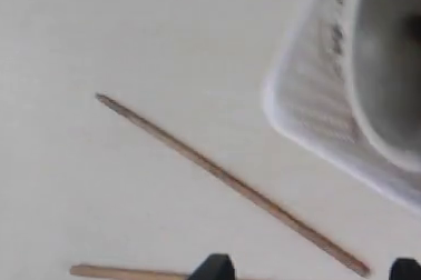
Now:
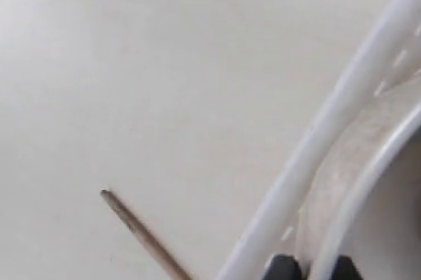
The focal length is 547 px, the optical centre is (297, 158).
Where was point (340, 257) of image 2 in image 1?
on the gripper
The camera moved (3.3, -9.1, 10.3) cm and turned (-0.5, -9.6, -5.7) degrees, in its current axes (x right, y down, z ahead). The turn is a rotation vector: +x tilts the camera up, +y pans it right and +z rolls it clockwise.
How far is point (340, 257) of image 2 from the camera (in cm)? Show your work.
Match in image 1: it moves with the camera, so can't triangulate
Depth ≈ 11.5 cm
